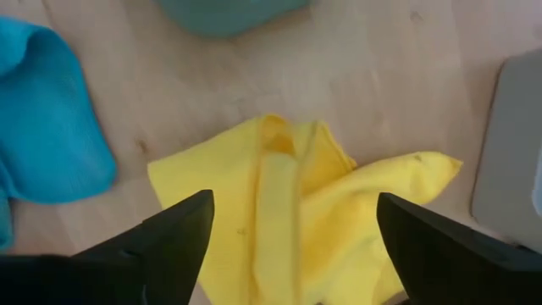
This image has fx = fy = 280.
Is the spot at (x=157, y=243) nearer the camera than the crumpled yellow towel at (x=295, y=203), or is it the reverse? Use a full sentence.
Of the spot at (x=157, y=243) and the crumpled yellow towel at (x=295, y=203), nearest the camera position is the spot at (x=157, y=243).
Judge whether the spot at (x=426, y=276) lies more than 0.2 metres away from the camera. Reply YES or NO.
NO
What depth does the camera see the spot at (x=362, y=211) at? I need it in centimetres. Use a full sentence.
In this image, the depth of the spot at (x=362, y=211) is roughly 21.6 centimetres.
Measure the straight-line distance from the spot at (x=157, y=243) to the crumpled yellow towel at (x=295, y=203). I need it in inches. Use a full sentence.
As the crow flies, the spot at (x=157, y=243) to the crumpled yellow towel at (x=295, y=203) is 6.2 inches.
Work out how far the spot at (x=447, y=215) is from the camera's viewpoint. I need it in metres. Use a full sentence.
The spot at (x=447, y=215) lies at roughly 0.276 metres from the camera.
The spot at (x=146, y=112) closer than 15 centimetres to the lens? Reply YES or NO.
NO
